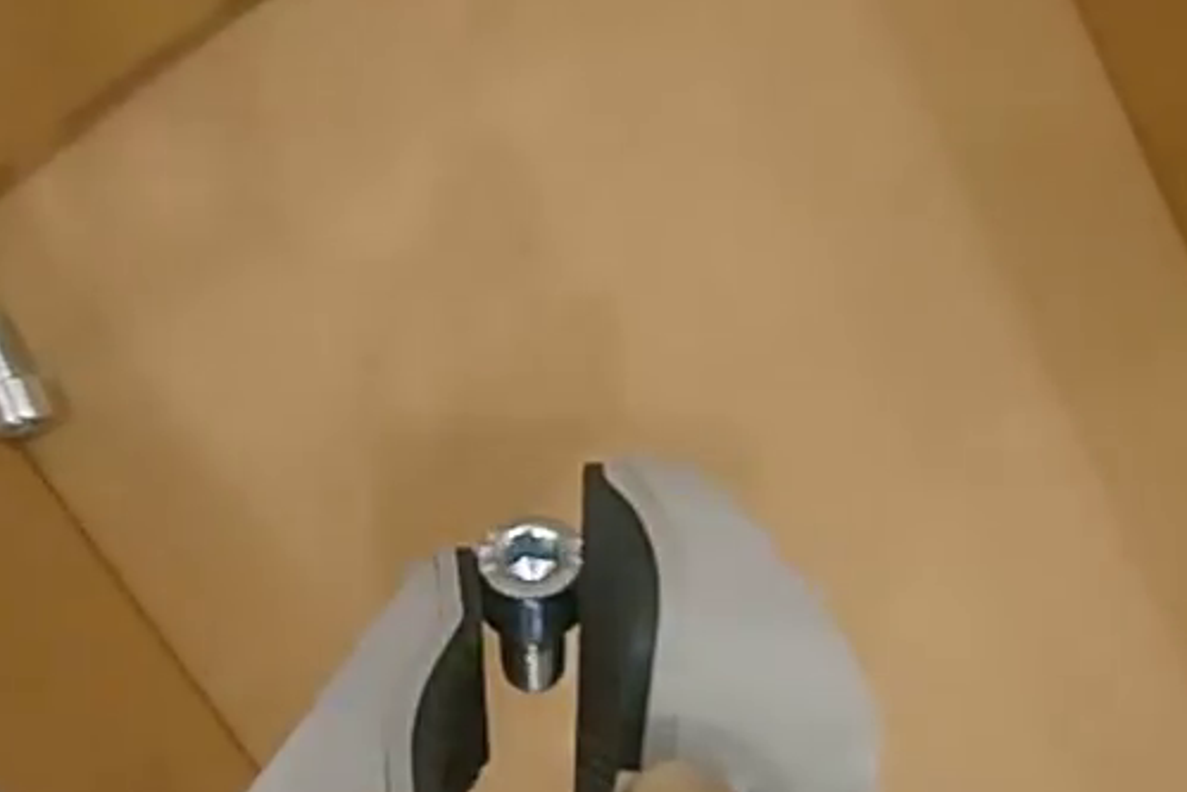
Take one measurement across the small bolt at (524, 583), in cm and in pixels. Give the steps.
Actual span ≈ 1.9 cm
Opposite edges: (524, 522), (524, 693)
Span in the image = 693 - 522 = 171 px
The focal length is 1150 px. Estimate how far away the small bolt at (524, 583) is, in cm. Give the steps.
Depth = focal length * actual span / span in the image = 1150 * 1.9 / 171 = 12.8 cm
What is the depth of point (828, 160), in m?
0.199
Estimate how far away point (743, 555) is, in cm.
11.2
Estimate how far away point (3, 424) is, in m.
0.185
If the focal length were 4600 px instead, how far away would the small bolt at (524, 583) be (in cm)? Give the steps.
Depth = focal length * actual span / span in the image = 4600 * 1.9 / 171 = 51.1 cm
